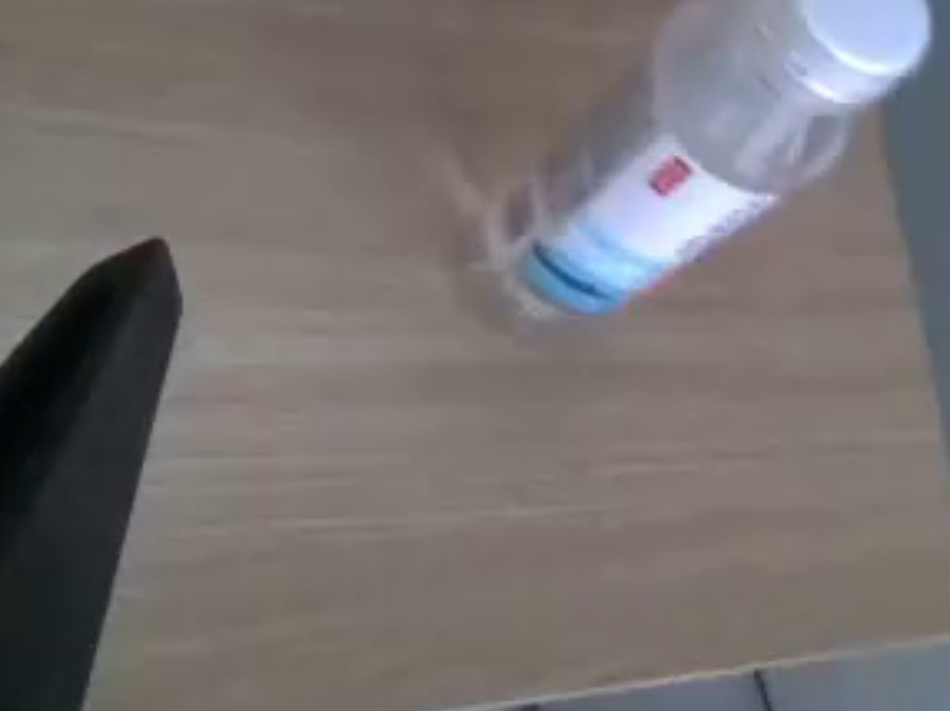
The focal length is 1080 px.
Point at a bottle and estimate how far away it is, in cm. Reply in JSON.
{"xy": [719, 127], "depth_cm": 27.0}
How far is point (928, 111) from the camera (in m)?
1.576
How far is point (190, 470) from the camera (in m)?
0.354
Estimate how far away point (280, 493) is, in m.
0.363
